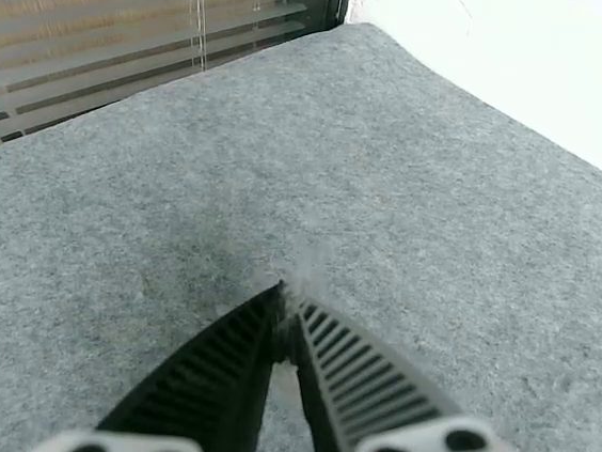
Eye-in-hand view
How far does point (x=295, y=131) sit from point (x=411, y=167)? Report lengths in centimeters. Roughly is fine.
11 centimeters

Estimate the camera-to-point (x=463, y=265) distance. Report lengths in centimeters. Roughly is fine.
36 centimeters

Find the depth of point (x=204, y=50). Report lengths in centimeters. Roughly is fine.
56 centimeters

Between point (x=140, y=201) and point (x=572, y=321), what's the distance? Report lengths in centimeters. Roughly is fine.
33 centimeters

